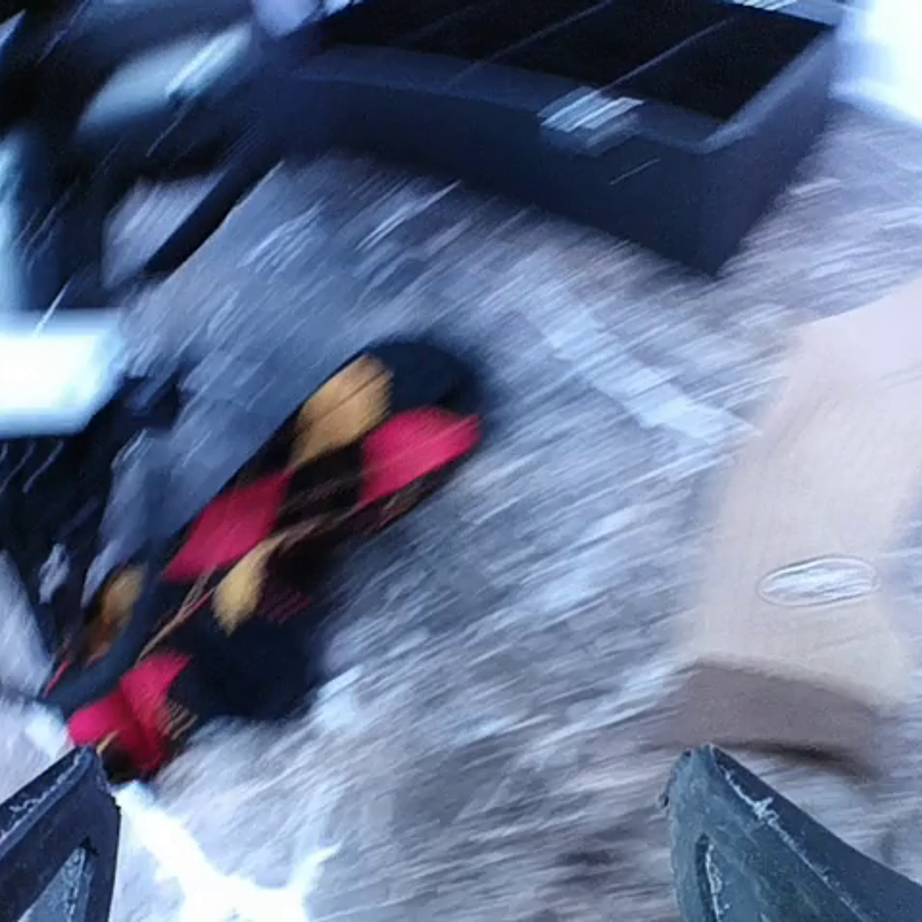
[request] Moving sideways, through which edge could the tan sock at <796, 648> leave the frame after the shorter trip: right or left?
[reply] right
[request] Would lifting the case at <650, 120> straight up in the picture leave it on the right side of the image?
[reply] yes
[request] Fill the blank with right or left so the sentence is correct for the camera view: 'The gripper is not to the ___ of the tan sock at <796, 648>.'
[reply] right
